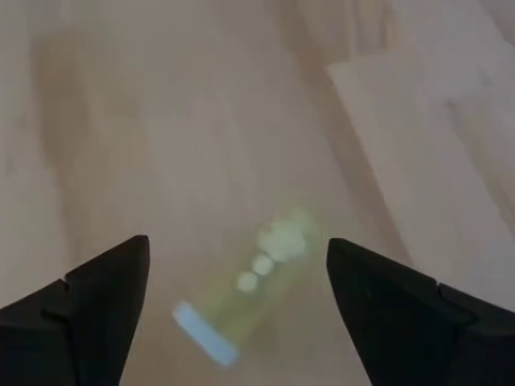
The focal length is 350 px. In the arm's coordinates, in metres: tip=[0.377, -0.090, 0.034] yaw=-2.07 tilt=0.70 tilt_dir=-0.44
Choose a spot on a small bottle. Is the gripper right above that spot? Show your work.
Small bottle: pixel (219, 317)
Spot straight below the gripper: (242, 272)
Error right in the picture ≈ -0.010 m
Error up in the picture ≈ -0.018 m
Picture right, in the arm's axes = (cos(yaw), sin(yaw)) = (cos(-2.07), sin(-2.07)) = (-0.479, -0.878)
Picture up, in the arm's axes = (-sin(yaw), cos(yaw)) = (0.878, -0.479)
Move = error right · picture right + error up · picture up = -0.010 · (-0.479, -0.878) + (-0.018) · (0.878, -0.479) = (-0.011, 0.017) m
New position = tip + move = (0.377, -0.090) + (-0.011, 0.017) = (0.366, -0.073) m
Distance to move = √((-0.011)² + 0.017²) = 0.02025 m
Lined up (within 0.02 m)? 0.02025 ≥ 0.02, so no
